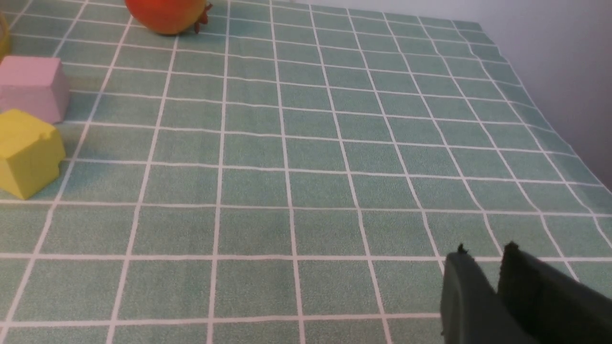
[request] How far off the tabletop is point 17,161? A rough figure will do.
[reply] 1 in
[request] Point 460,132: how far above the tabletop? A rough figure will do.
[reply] 0 in
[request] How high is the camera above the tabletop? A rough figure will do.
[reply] 9 in
